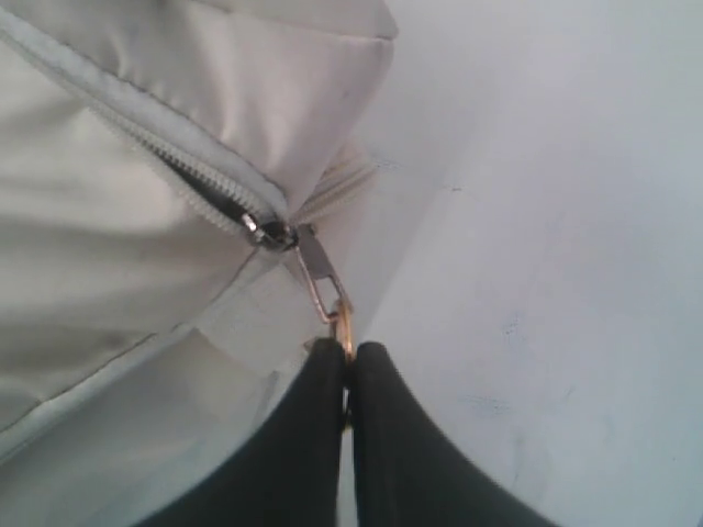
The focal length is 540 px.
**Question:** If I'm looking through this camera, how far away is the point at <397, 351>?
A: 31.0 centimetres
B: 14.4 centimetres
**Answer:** A

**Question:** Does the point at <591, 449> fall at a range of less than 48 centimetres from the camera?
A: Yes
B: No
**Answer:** A

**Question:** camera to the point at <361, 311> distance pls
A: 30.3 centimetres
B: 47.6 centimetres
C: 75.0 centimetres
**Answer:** A

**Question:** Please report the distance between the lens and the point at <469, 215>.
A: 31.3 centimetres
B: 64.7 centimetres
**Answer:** A

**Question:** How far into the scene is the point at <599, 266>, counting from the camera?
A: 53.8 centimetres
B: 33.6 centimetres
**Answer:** B

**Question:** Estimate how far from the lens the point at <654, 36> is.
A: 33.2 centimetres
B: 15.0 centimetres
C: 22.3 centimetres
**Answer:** A

